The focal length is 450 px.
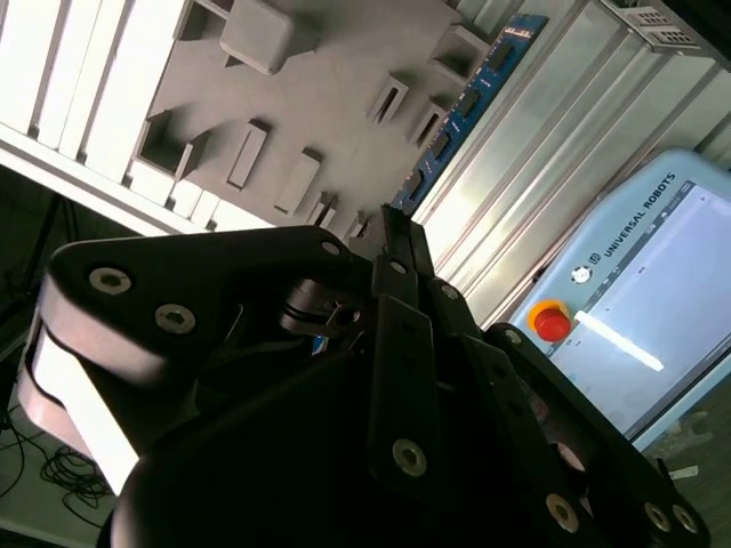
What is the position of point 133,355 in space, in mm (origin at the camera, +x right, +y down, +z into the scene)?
(-34, 13, 66)

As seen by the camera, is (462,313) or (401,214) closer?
(462,313)

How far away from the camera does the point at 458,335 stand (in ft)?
0.342

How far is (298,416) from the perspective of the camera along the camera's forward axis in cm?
7.0

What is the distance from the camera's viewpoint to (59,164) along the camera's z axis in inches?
14.98

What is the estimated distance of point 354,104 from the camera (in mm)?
349

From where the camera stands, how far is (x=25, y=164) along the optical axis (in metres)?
0.380

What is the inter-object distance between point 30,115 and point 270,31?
277mm

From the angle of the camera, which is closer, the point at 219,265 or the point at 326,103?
the point at 219,265

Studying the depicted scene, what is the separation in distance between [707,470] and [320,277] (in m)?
2.264

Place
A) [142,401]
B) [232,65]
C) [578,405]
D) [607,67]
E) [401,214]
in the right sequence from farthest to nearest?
[607,67] → [232,65] → [401,214] → [578,405] → [142,401]

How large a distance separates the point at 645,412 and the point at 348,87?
1.441ft

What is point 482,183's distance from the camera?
0.384 meters

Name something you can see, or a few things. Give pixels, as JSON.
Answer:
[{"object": "ram", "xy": [468, 96]}]

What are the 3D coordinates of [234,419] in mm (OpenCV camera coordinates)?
(-19, 21, 65)

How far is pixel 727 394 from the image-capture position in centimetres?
156.1

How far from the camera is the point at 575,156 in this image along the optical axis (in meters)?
0.374

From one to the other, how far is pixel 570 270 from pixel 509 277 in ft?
0.189
